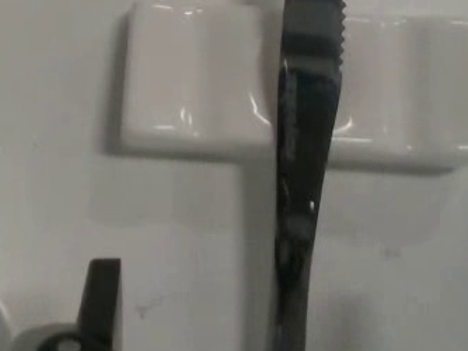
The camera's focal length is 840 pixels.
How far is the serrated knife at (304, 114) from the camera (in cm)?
23.6
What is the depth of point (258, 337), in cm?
25.2
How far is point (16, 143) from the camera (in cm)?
25.5
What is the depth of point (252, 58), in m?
0.250
